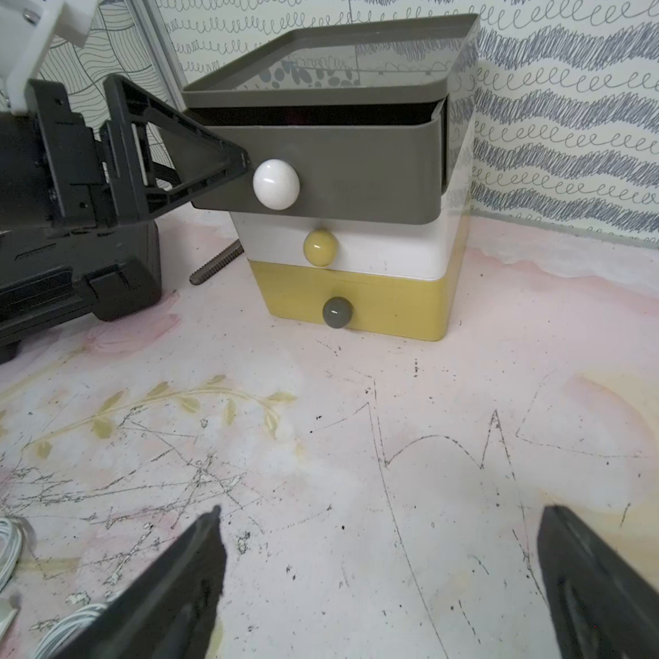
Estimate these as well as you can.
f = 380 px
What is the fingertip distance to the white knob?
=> 22.5 centimetres.
